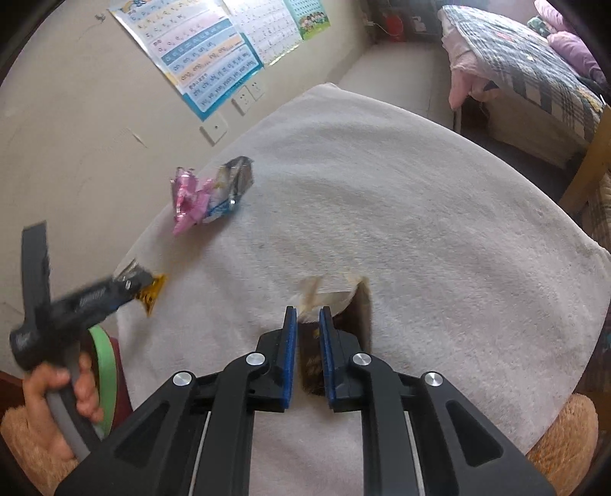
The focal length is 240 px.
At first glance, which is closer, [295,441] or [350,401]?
[350,401]

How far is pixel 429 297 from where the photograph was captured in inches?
6.34

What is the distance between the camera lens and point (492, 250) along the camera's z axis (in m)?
0.153

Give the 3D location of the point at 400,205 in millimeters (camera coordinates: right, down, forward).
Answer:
(87, -47, 201)

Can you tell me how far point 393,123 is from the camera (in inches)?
9.76

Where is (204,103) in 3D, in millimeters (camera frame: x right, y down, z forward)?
(-335, -505, 599)

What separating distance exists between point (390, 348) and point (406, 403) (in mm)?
101

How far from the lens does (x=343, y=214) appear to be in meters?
0.218

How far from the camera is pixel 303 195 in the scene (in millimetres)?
246

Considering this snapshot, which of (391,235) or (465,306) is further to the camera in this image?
(391,235)

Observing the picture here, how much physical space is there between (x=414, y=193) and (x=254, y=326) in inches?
7.62

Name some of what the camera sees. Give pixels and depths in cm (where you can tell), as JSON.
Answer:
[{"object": "bed", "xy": [535, 69]}, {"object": "yellow wrapper", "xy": [155, 294], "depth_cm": 22.3}]

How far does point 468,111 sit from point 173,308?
1.846ft

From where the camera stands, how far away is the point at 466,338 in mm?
137

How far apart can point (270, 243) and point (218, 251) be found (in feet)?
0.226

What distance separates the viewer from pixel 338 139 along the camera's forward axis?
26.7 cm

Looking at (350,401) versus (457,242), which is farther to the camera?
(457,242)

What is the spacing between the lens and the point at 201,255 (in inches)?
10.38
